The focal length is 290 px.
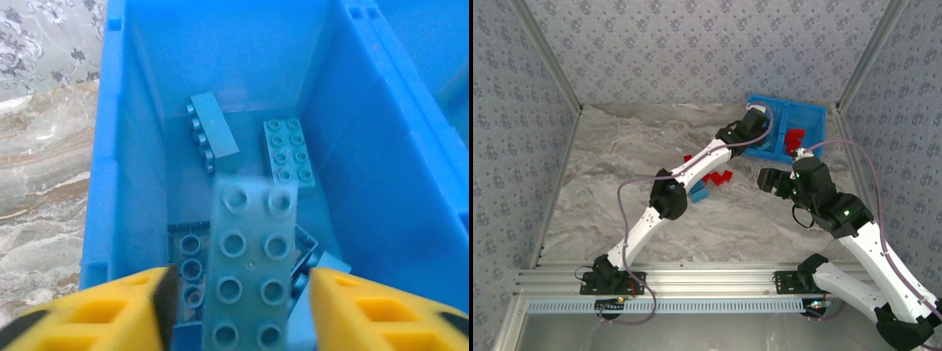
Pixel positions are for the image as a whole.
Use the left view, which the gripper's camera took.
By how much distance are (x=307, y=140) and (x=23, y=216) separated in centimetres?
23.7

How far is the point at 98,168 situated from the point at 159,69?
12.3 cm

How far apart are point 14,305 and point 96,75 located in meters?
0.224

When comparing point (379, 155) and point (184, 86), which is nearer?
point (379, 155)

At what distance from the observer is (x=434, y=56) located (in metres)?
0.245

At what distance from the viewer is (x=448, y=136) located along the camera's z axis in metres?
0.131

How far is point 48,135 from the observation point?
9.99 inches

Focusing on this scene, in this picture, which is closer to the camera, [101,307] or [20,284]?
[101,307]

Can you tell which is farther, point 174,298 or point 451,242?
point 451,242

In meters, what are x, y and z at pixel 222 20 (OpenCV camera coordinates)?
(-0.010, -0.103, 0.189)

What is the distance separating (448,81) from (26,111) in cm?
40.0

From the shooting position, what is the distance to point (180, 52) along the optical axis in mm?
204

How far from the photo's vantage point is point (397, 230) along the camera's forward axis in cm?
14.8

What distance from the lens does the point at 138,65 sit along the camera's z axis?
182mm

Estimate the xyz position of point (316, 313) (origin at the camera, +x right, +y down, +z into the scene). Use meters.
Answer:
(0.024, 0.042, 0.086)

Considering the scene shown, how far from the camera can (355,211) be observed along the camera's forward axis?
0.618 ft

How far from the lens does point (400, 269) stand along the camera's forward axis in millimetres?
150
